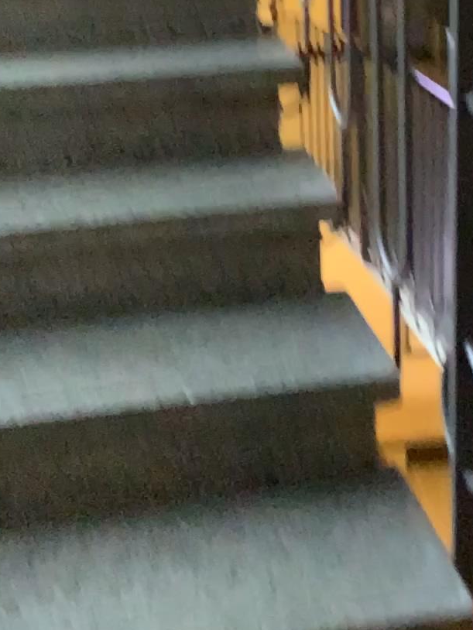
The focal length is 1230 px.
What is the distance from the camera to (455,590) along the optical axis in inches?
57.9

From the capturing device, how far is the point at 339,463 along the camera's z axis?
1.69 metres

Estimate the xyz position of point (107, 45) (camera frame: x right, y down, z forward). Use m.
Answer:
(-0.25, -0.52, 2.35)

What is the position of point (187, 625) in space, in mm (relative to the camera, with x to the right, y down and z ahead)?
(-54, 351, 1431)

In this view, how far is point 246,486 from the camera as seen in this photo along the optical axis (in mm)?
1675

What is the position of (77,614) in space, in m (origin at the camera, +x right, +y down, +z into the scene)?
(-0.18, 0.34, 1.46)

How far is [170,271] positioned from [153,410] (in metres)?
0.29

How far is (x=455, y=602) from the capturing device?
146cm

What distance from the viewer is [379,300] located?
5.71 feet

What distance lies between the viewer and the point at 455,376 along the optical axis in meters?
1.39

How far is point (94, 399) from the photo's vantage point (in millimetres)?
1644

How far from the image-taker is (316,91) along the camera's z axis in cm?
201

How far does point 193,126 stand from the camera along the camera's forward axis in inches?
86.4
